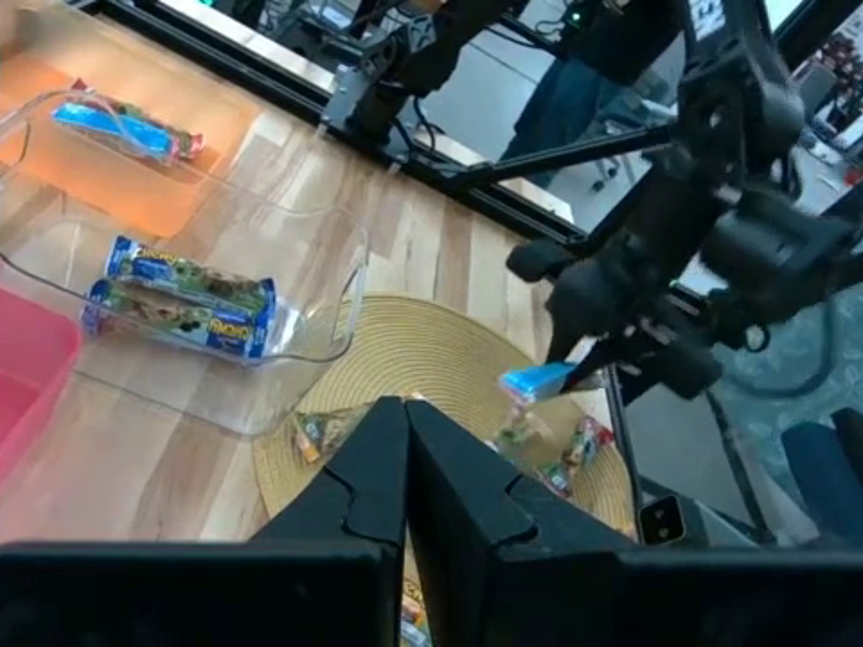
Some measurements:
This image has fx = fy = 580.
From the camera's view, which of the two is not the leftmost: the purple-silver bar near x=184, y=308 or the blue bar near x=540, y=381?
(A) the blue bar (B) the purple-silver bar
A
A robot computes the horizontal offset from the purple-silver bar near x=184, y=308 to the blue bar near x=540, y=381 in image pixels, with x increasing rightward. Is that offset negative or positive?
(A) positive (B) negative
A
